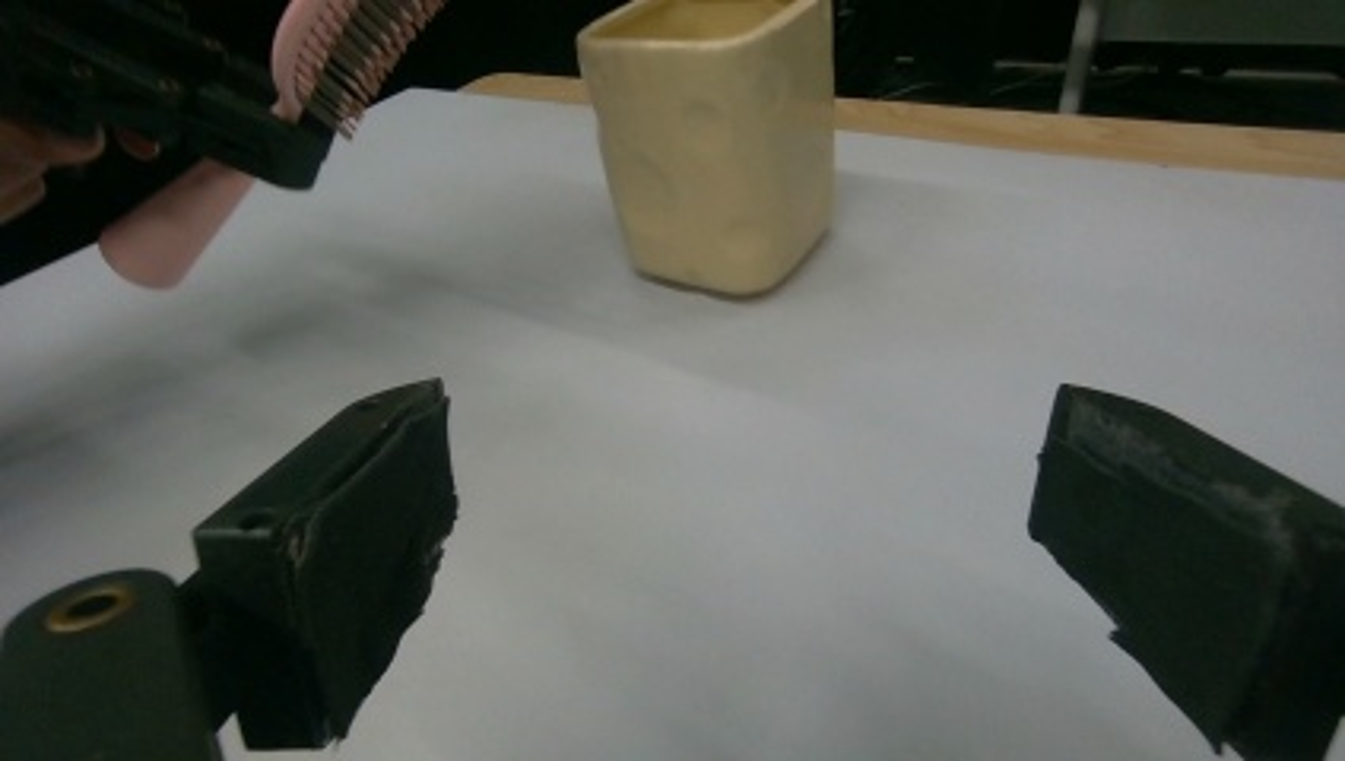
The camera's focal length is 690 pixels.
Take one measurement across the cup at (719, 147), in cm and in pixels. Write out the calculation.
Real size ~ 9.9 cm
Endpoints: (601, 147), (832, 147)
Apparent size = 832 - 601 = 231 px
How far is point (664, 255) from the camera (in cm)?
30.8
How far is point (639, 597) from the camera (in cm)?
20.6
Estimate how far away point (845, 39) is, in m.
1.766
